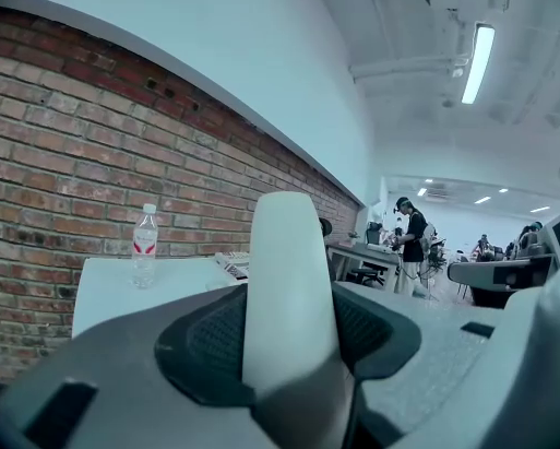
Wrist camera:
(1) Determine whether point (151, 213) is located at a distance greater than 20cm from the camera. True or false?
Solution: True.
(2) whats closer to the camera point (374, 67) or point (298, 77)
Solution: Point (298, 77).
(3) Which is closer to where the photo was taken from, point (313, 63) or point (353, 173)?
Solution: Point (313, 63).
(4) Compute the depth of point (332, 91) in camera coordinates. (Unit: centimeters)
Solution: ~111.5cm.
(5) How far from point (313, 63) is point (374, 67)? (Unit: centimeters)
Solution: ~106.4cm.
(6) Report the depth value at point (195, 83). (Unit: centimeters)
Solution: ~44.8cm.
